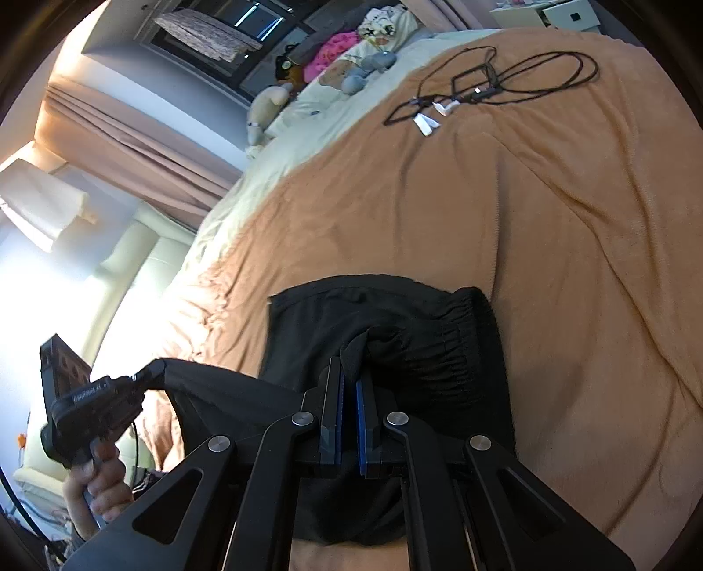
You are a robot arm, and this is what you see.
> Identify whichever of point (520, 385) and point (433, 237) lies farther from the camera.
Point (433, 237)
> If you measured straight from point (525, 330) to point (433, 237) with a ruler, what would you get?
About 11.8 cm
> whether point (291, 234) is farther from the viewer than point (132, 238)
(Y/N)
N
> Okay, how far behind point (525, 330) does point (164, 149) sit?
About 81.9 cm
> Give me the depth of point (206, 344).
About 59.4 cm
